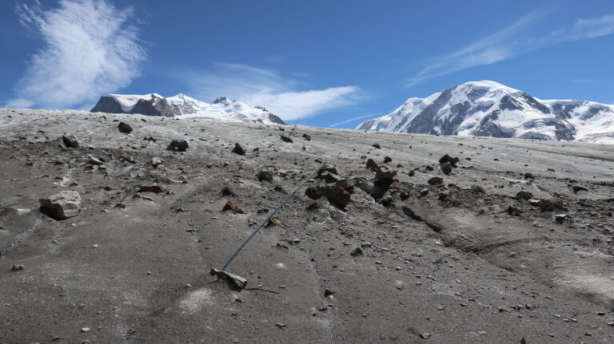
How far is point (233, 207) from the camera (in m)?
7.191
